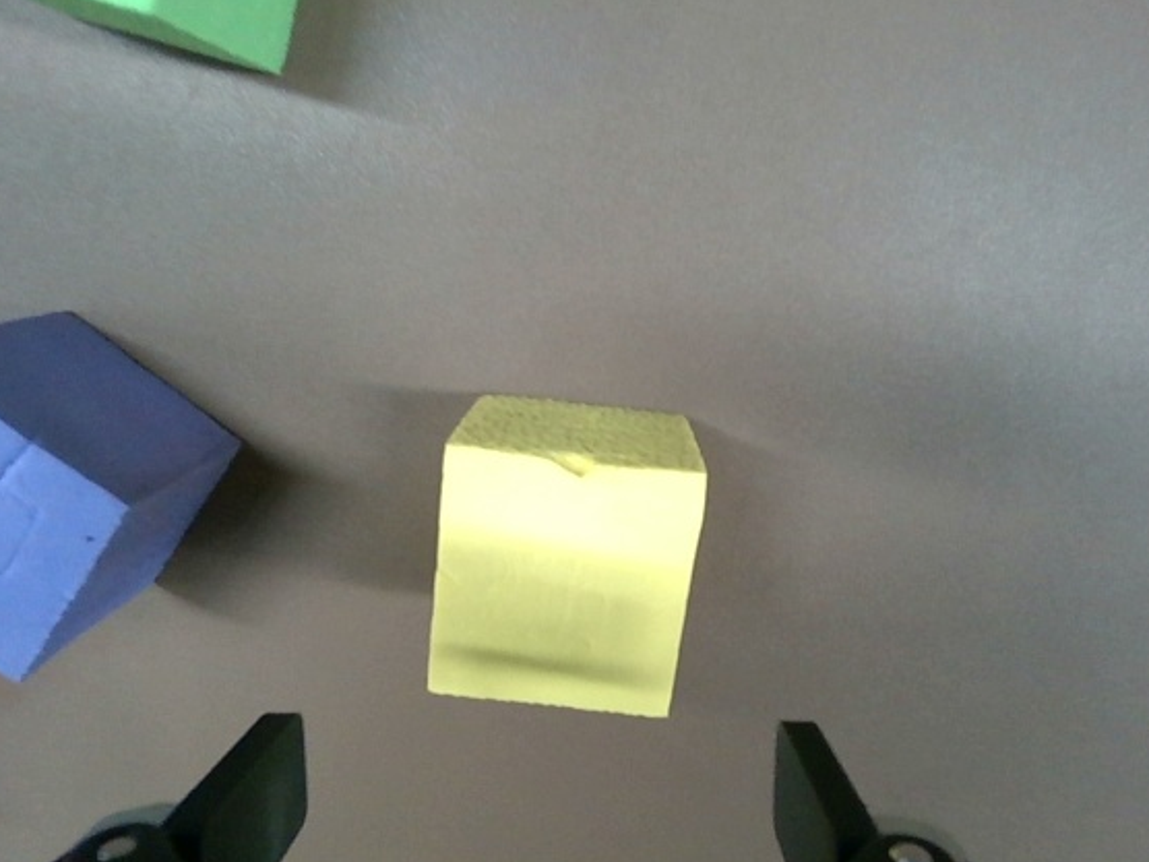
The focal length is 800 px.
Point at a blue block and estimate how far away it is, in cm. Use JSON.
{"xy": [73, 466], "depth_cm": 18.0}
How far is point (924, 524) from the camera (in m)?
0.241
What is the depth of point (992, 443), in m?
0.234
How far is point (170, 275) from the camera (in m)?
0.224
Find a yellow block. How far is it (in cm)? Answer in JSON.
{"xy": [573, 503], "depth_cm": 17.9}
